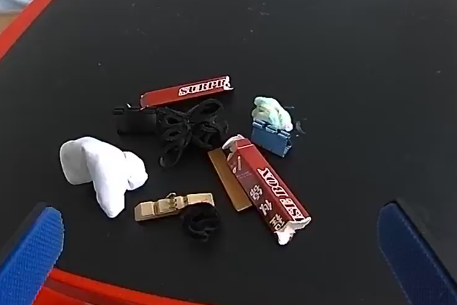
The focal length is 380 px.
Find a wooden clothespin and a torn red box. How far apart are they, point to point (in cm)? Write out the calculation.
Wooden clothespin: at (172, 204), depth ~ 26.5 cm
Torn red box: at (271, 196), depth ~ 25.2 cm
Gap across the image ~ 7.0 cm
Depth gap = 26.5 - 25.2 = 1.3 cm
Total distance = sqrt(gap across the image**2 + depth gap**2) = sqrt(7.0**2 + 1.3**2) = 7.1 cm
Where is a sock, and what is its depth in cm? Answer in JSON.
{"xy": [117, 171], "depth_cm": 26.2}
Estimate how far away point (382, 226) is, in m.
0.10
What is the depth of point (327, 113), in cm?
32.2
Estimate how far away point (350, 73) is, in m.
0.36
